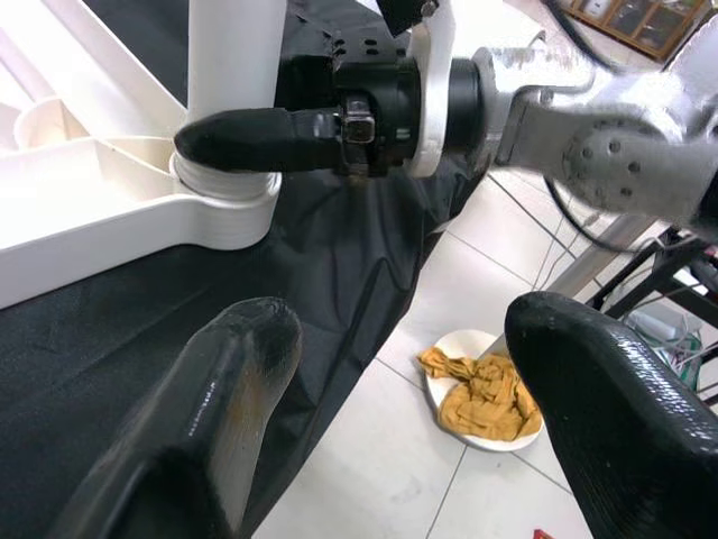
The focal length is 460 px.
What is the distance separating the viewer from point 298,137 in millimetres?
198

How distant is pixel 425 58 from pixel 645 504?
0.571ft

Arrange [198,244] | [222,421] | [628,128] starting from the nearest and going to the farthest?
[222,421] < [628,128] < [198,244]

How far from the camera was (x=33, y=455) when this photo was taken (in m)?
0.166

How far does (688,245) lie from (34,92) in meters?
0.855

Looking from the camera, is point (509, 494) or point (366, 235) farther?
point (509, 494)

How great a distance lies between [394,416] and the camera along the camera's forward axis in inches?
36.21

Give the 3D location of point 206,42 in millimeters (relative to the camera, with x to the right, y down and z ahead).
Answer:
(-66, -95, 187)

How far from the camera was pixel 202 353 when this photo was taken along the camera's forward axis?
0.071 m

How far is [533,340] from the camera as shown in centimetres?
9.1

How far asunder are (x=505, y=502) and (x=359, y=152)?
868mm

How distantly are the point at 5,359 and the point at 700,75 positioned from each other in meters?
0.306

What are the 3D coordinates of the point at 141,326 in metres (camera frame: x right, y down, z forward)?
(-0.103, 0.022, 0.209)

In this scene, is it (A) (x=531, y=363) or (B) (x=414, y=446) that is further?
(B) (x=414, y=446)

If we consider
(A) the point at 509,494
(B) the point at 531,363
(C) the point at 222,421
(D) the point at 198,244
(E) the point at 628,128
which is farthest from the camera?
(A) the point at 509,494

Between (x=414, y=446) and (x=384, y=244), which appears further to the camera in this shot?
(x=414, y=446)

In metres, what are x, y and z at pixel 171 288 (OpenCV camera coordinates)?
(-0.097, 0.005, 0.228)

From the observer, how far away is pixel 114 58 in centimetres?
28.8

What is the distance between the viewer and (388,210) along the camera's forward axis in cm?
33.4

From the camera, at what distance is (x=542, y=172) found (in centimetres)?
22.6

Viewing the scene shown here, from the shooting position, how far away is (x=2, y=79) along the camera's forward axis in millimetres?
280

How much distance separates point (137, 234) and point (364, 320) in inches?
5.18

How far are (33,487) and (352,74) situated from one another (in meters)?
0.194
